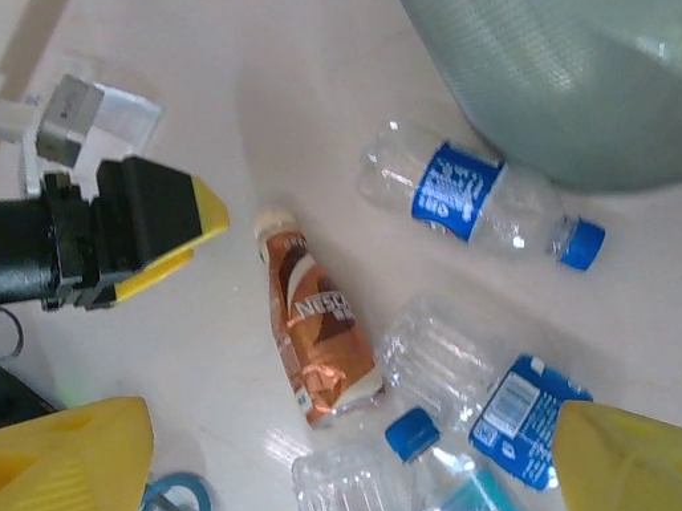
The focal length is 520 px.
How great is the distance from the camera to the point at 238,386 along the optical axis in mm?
413

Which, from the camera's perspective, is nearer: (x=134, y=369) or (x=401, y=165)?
(x=401, y=165)

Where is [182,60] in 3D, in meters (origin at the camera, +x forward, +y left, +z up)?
(0.495, 0.152, 0.188)

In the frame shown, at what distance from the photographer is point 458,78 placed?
251mm

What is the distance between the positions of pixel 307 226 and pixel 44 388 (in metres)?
0.298

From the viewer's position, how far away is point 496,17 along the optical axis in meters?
0.158

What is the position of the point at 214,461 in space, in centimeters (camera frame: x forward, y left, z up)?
(41.0, 9.8, -16.0)

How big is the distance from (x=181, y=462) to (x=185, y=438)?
0.061ft

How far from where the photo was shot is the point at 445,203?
12.56 inches

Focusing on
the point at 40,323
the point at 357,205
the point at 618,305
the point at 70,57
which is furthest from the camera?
the point at 70,57

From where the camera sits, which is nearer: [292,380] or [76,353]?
[292,380]

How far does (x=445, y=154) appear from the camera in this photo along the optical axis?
0.321 metres

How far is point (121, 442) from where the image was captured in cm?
8.4

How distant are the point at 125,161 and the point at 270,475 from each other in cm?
25.0

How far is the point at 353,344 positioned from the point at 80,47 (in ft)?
1.507

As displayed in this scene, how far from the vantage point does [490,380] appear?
11.54 inches

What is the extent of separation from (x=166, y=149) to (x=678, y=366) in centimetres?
43.6

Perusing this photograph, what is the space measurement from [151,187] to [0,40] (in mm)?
489

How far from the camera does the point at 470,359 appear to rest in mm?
303

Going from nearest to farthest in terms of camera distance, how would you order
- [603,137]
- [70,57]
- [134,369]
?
[603,137]
[134,369]
[70,57]

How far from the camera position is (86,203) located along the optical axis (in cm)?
26.8

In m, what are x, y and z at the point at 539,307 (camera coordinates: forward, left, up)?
(0.341, -0.130, -0.034)

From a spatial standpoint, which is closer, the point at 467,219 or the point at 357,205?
the point at 467,219
